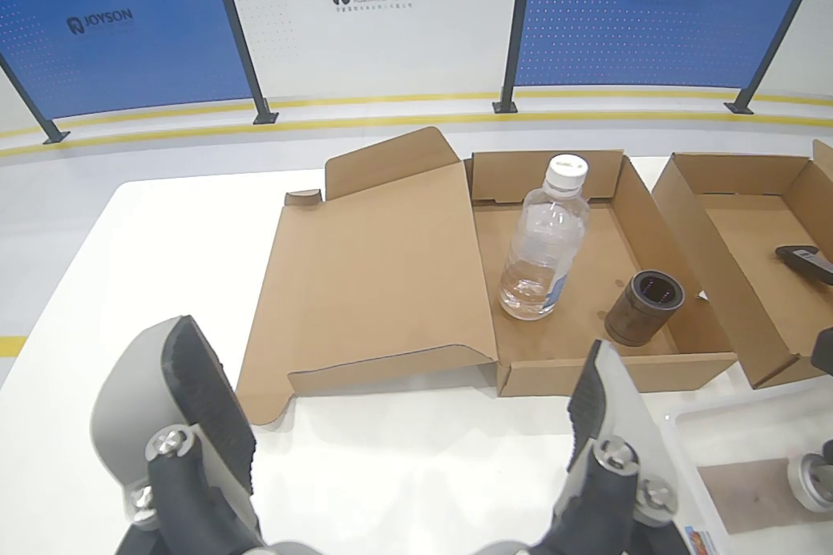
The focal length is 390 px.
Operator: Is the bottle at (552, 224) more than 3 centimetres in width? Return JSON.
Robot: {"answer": true}
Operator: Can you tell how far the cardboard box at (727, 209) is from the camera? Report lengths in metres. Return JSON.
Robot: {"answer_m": 0.525}
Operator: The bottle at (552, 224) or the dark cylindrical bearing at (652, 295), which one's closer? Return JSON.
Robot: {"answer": "bottle"}
